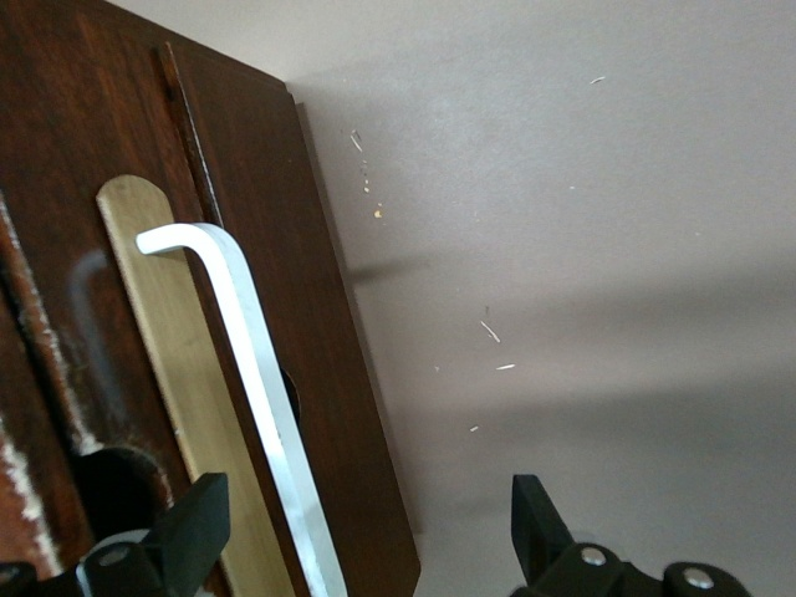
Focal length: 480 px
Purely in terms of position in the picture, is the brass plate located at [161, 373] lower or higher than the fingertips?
higher
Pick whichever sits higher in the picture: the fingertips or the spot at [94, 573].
the fingertips
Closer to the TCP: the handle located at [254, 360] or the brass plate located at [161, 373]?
the handle
